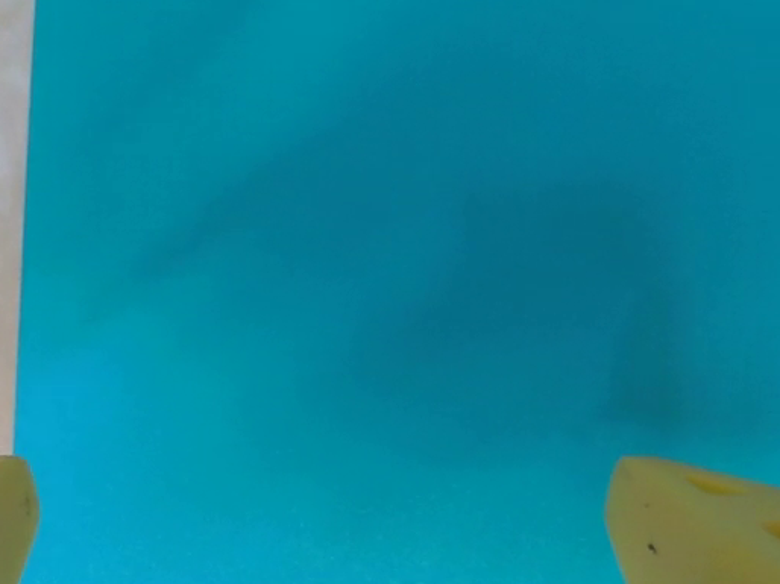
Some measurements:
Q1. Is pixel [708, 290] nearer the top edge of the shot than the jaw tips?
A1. yes

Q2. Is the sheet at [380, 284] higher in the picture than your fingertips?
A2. yes

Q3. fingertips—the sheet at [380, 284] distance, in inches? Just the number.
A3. 1.5

